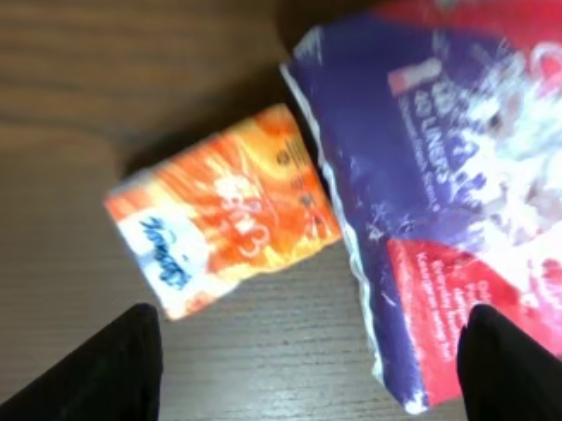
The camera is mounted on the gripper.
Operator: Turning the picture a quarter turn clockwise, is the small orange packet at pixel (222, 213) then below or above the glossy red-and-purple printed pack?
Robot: Above
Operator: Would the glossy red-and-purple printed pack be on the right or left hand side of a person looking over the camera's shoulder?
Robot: Right
